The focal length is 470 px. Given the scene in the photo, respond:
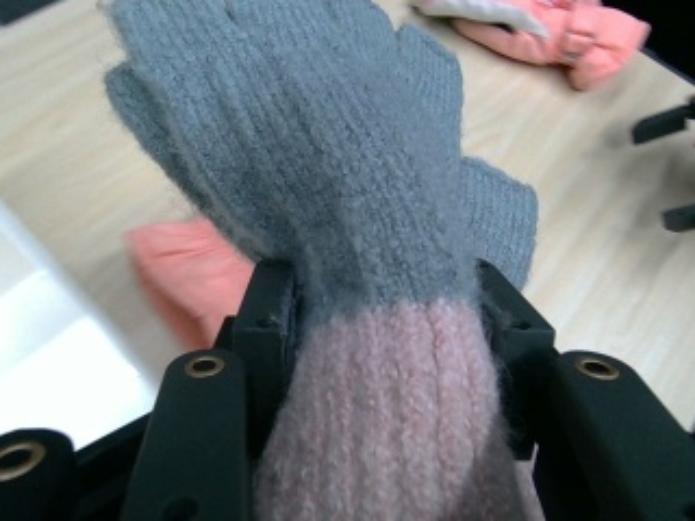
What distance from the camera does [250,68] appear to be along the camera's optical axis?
0.094m

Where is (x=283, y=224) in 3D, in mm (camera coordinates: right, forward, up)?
(-13, 93, 7)

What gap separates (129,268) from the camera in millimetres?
309

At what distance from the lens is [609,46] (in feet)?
1.450

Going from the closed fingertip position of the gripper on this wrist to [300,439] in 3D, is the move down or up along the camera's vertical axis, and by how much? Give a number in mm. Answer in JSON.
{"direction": "down", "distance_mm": 20}

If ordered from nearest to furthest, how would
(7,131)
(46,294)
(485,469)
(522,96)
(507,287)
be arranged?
(485,469), (507,287), (46,294), (7,131), (522,96)

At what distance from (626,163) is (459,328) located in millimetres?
434

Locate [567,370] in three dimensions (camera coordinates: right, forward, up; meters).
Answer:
(0.033, 0.072, -0.017)

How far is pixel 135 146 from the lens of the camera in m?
0.351

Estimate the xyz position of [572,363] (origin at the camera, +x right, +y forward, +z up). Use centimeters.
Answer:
(3.5, 7.4, -1.6)

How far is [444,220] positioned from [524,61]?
44.4cm

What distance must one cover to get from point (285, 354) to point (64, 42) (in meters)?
0.424

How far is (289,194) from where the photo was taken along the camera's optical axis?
0.296 feet

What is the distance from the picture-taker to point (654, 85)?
47.9 centimetres

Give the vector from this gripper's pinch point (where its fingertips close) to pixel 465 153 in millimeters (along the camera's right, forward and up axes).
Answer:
(95, 290, 99)

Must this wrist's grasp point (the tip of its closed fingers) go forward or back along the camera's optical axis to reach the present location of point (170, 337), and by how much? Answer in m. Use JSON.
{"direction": "forward", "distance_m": 0.181}

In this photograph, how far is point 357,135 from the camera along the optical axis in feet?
0.292

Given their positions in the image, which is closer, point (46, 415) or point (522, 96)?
point (46, 415)

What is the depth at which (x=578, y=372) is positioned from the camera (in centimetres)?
7.2

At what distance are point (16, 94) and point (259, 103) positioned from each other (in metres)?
0.366

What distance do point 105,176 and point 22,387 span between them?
153mm

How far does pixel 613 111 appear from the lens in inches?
17.92

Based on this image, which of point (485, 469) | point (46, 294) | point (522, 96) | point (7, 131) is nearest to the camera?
point (485, 469)

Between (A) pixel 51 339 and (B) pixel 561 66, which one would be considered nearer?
(A) pixel 51 339

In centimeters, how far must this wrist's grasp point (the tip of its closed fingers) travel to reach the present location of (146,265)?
20.0

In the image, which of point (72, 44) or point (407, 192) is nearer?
point (407, 192)

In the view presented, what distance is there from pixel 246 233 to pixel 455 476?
0.191ft
